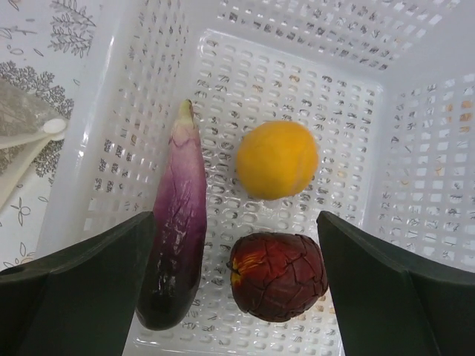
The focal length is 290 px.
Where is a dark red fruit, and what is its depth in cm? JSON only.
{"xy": [278, 276], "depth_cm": 18.7}
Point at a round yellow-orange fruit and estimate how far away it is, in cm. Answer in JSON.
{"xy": [277, 159], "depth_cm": 20.3}
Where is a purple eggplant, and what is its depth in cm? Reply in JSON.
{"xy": [178, 245], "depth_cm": 19.0}
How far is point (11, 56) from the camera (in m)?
0.23
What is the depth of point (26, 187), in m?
0.22
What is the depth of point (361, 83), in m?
0.28
